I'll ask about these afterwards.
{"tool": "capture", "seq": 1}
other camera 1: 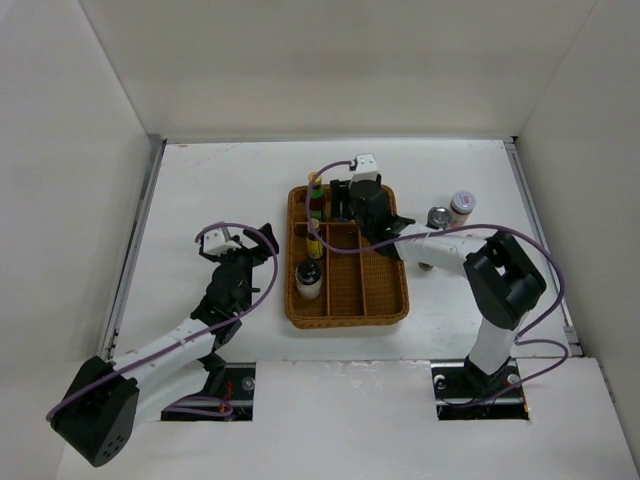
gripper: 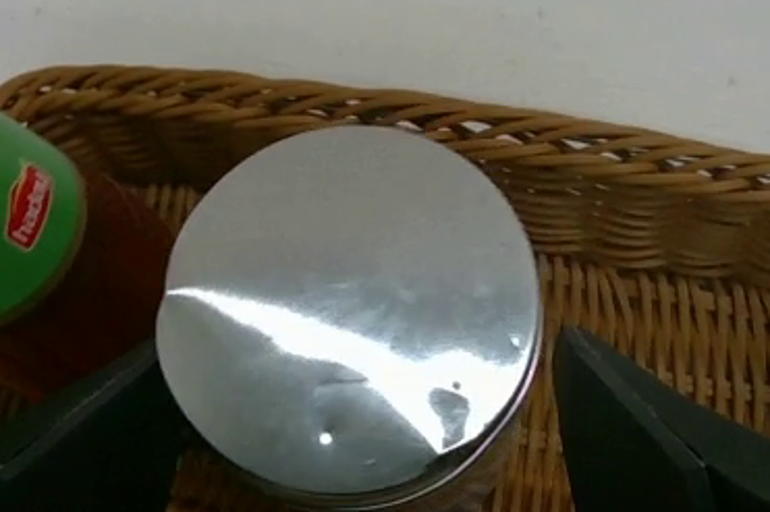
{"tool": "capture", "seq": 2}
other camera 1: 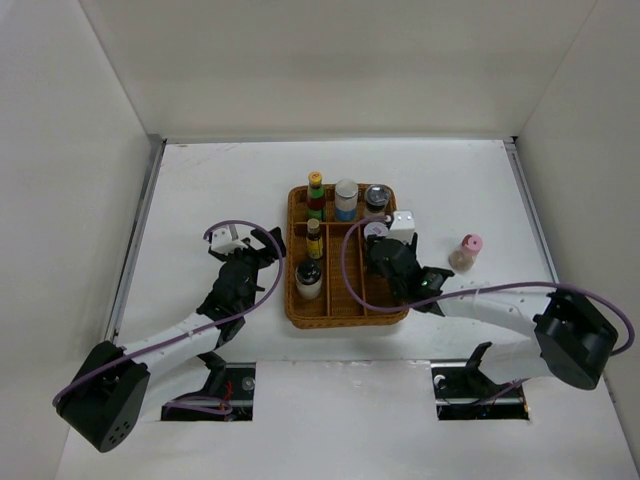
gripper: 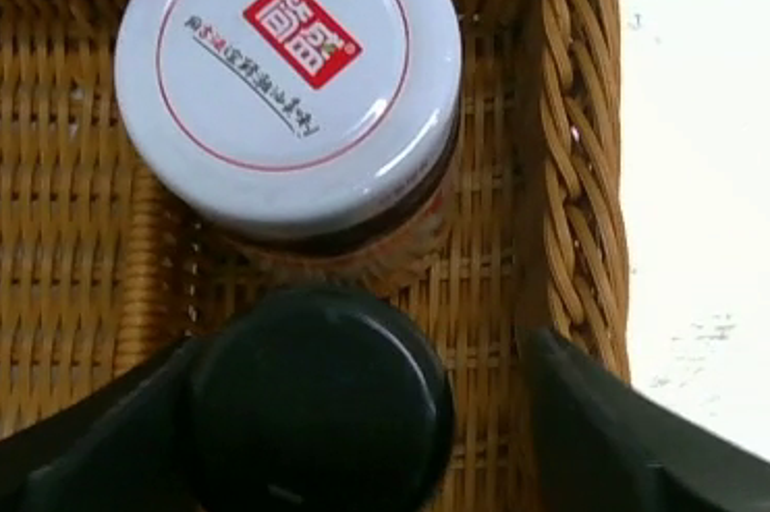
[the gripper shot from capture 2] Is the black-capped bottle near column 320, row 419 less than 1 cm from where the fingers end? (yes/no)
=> no
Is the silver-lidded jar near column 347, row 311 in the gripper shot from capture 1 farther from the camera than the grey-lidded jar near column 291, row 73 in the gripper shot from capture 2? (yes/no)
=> no
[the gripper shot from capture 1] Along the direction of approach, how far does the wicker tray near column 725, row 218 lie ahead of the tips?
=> around 7.5 cm
